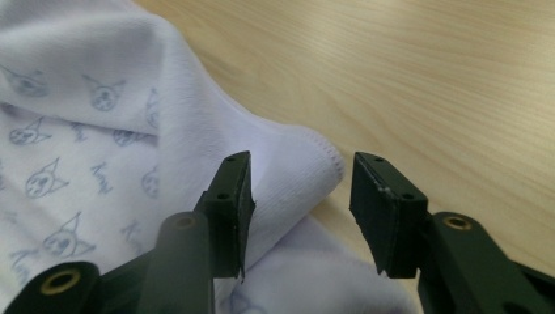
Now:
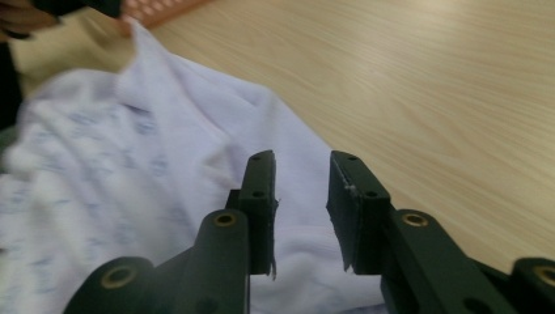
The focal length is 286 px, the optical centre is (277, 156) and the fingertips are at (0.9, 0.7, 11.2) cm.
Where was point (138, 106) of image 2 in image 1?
[14, 104]
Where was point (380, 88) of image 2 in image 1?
[303, 75]
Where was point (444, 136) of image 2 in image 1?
[367, 128]
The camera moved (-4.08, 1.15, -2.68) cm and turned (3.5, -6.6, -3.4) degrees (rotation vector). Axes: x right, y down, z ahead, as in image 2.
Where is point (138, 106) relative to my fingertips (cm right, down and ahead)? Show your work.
Match in image 1: (14, 104)
Lens distortion: small
Without the rotation = (14, 104) rotated by (-3.5, 6.6, 3.4) degrees = (74, 113)
Parallax in x = 74 − 138 = -64 px
Pixels from centre = 74 − 277 = -203 px
Depth = (focal length × move right − pixels from centre × move ahead) ÷ parallax = (286 × (-4.08) − (-203) × (-2.68)) ÷ (-64) = (-1166.88 − 544.04) ÷ (-64) = -1710.92 ÷ (-64) = 26.7 cm
Right of the camera = (x − centre x) × depth ÷ focal length = (138 − 277) × 26.7 ÷ 286 = -13.0 cm
Down from the camera = (y − centre y) × depth ÷ focal length = (106 − 156) × 26.7 ÷ 286 = -4.7 cm
Offset = (right, down, depth) − fingertips = (-13.0, -4.7, 26.7) − (0.9, 0.7, 11.2) = (-13.9, -5.4, 15.5) cm
Between the fingers? no
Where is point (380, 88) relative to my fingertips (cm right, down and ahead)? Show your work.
Match in image 1: (303, 75)
Lens distortion: small
Without the rotation = (303, 75) rotated by (-3.5, 6.6, 3.4) degrees = (340, 95)
Parallax in x = 340 − 380 = -40 px
Pixels from centre = 340 − 277 = 63 px
Depth = (focal length × move right − pixels from centre × move ahead) ÷ parallax = (286 × (-4.08) − 63 × (-2.68)) ÷ (-40) = (-1166.88 − (-168.84)) ÷ (-40) = -998.04 ÷ (-40) = 25.0 cm
Right of the camera = (x − centre x) × depth ÷ focal length = (380 − 277) × 25.0 ÷ 286 = 9.0 cm
Down from the camera = (y − centre y) × depth ÷ focal length = (88 − 156) × 25.0 ÷ 286 = -5.9 cm
Offset = (right, down, depth) − fingertips = (9.0, -5.9, 25.0) − (0.9, 0.7, 11.2) = (8.1, -6.6, 13.8) cm
Between the fingers? no
